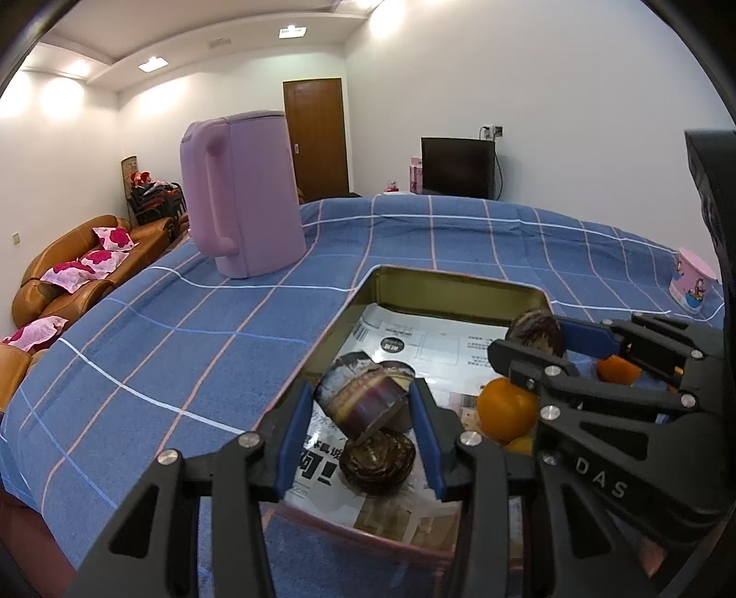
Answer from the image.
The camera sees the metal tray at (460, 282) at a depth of 8.6 inches.
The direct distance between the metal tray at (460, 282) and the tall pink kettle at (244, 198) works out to 10.2 inches.
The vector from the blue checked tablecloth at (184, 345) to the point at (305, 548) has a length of 8.1 inches.
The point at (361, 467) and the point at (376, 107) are 140.8 inches apart.
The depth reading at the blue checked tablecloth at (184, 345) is 8.9 inches.
